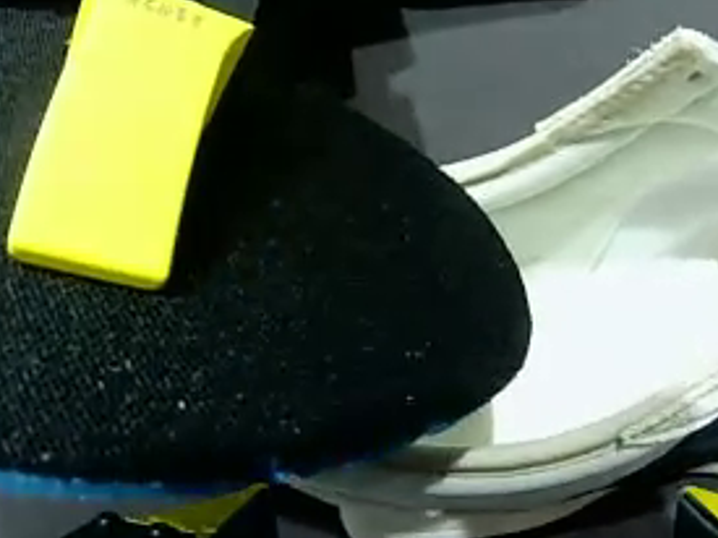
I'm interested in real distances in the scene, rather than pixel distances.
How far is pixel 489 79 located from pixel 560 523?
0.703 ft

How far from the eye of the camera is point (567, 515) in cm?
16.1

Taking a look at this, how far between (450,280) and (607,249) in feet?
0.30

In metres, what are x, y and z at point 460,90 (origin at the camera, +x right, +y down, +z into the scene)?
(0.049, -0.092, 0.270)

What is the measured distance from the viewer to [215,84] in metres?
0.07

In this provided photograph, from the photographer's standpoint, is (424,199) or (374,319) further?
(424,199)

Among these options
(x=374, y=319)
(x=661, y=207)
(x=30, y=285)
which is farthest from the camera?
(x=661, y=207)

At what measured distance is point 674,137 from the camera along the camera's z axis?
0.11 metres

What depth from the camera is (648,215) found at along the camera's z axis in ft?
0.48

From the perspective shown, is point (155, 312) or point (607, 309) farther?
point (607, 309)

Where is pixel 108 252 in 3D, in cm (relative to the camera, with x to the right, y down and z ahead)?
(-3.0, -0.2, 6.1)

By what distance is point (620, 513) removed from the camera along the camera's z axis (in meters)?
0.16

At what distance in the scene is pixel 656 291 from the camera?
0.16m

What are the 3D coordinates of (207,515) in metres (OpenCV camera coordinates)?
(-0.029, 0.042, 0.088)

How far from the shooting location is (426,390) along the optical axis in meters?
0.07

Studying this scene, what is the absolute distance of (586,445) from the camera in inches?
3.57

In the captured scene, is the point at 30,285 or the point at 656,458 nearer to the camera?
the point at 30,285

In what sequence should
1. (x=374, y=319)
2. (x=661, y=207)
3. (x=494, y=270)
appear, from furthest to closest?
(x=661, y=207) → (x=494, y=270) → (x=374, y=319)

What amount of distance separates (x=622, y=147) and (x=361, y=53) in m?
0.22

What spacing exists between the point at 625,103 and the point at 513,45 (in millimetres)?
197

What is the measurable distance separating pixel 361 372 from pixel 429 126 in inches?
8.28

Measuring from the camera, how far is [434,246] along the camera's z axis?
94 mm
